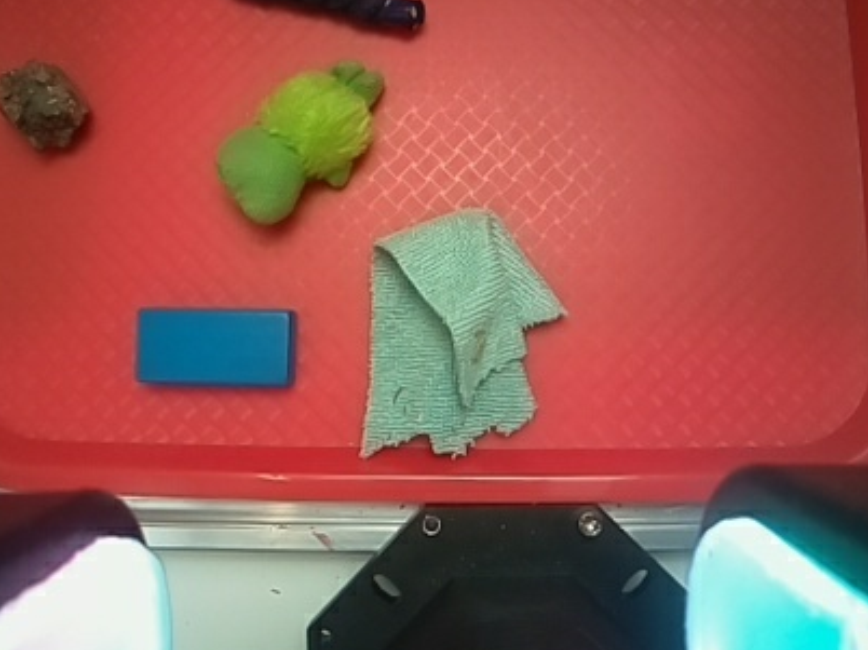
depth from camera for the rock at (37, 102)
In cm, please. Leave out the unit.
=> 28.4
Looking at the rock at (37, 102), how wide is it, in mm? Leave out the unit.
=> 37
